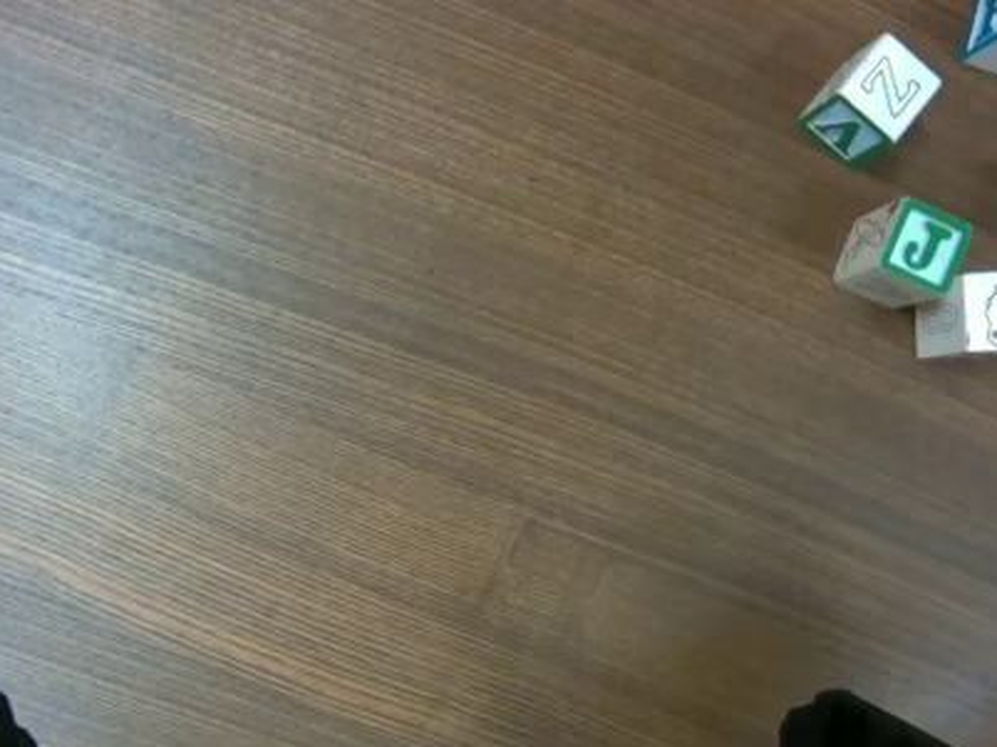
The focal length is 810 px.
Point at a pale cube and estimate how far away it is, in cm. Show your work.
Pixel: (879, 90)
Endpoints: (836, 72), (903, 131)
Size in the image = √((903 − 836)² + (131 − 72)²) = 89 px
Real size ≈ 3.4 cm
Distance from the camera = focal length × real size / size in the image = 810 × 3.4 / 89 = 30.9 cm
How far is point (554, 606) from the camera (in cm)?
32.6
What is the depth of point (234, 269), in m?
0.316
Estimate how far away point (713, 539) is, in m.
0.331
